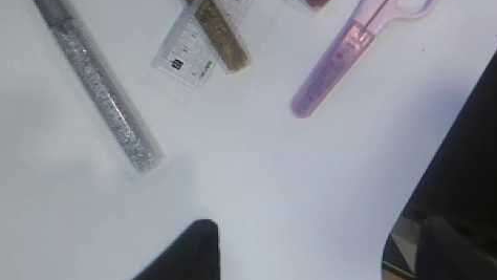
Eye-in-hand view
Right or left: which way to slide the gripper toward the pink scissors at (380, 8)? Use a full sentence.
With respect to the fingers, the pink scissors at (380, 8) is located on the right.

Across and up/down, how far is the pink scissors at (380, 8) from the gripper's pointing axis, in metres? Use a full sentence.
Aligning the claw with the pink scissors at (380, 8) in the gripper's frame takes 0.040 m right and 0.021 m up.

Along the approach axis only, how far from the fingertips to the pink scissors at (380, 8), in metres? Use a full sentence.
The gripper's remaining advance to be level with the pink scissors at (380, 8) is 0.223 m.

